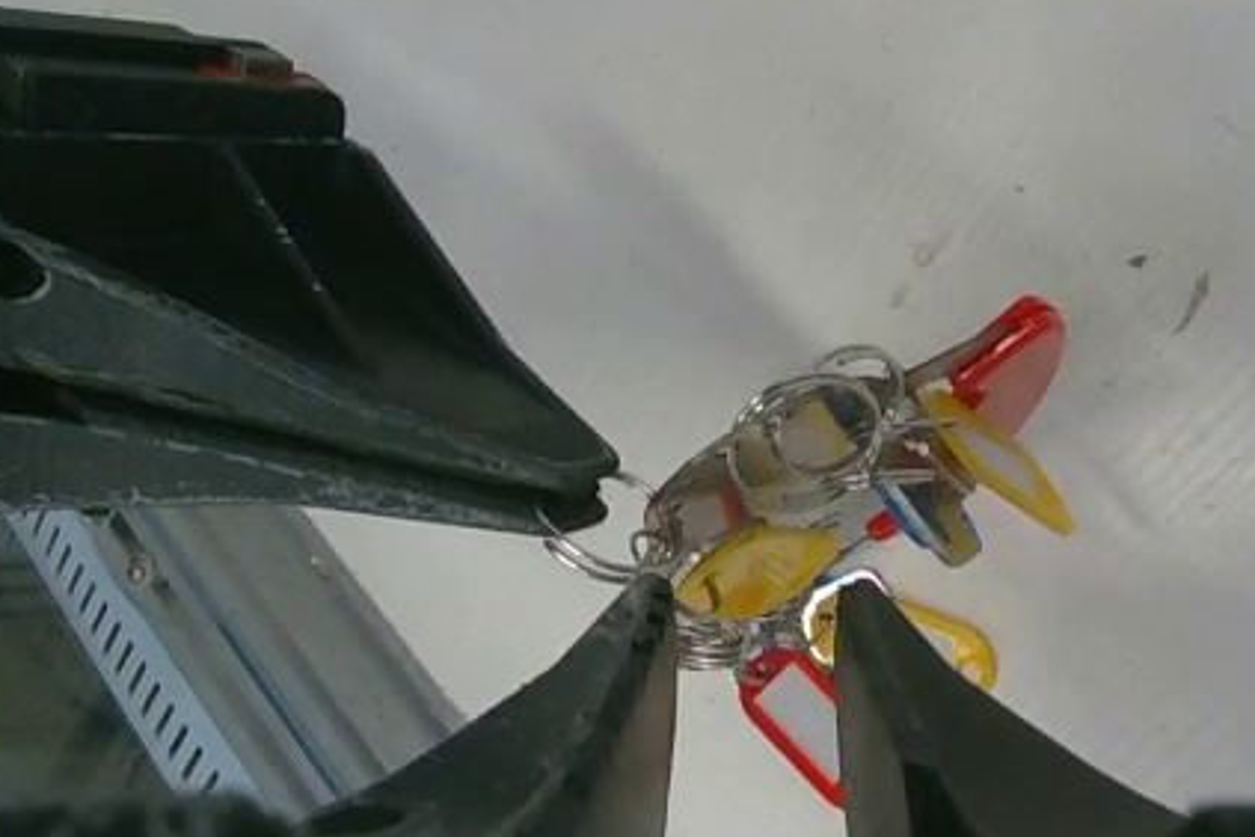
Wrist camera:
**Pulled directly away from the camera, would the yellow tag at 758,568 lead the way ahead of the red tag at 784,687?**
No

**Pulled directly away from the camera, would the red tag at 784,687 lead the way ahead of the yellow tag at 758,568?**
Yes

